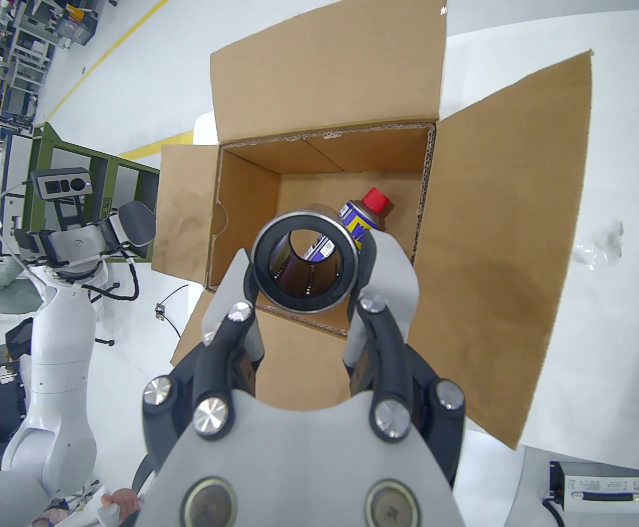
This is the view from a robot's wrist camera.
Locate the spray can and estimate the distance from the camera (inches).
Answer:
(366, 211), 13.7 inches
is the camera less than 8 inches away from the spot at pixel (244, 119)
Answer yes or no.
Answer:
no
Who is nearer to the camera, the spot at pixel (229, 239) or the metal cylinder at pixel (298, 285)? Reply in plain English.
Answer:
Of the spot at pixel (229, 239) and the metal cylinder at pixel (298, 285), the shallower in depth is the metal cylinder at pixel (298, 285).
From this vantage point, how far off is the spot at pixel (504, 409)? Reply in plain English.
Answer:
The spot at pixel (504, 409) appears at a camera distance of 5.1 inches.
